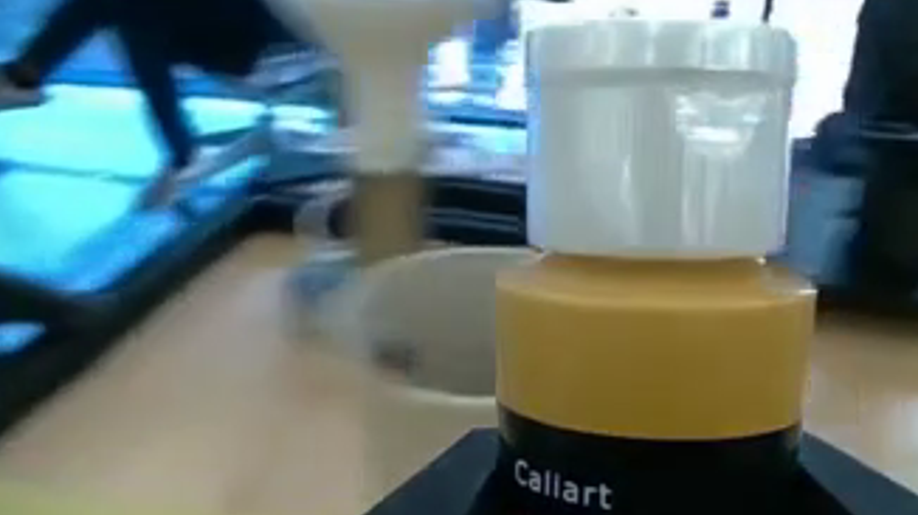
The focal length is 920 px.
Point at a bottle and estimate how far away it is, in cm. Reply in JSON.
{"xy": [657, 327], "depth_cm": 8.1}
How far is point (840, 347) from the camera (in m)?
0.450
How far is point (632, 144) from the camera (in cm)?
8.2
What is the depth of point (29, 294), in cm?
39.4
